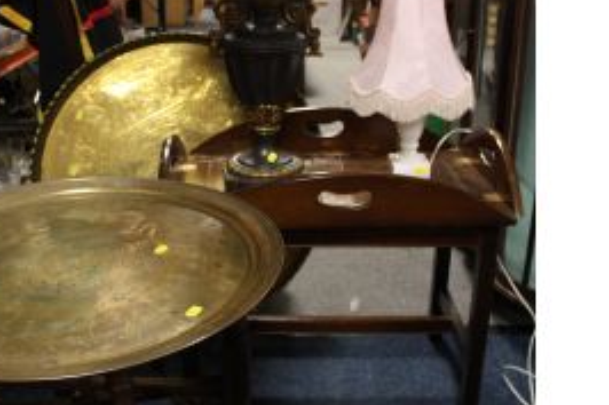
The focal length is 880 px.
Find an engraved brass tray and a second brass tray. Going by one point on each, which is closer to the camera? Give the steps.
Engraved brass tray: at (101, 275), depth ≈ 129.6 cm
Second brass tray: at (136, 108), depth ≈ 206.9 cm
Comparison: 129.6 < 206.9
Closer to the camera: engraved brass tray
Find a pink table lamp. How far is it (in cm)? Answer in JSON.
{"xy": [413, 65], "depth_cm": 172.9}
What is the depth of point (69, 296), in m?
1.26
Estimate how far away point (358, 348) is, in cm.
218.0
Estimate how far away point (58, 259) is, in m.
1.34
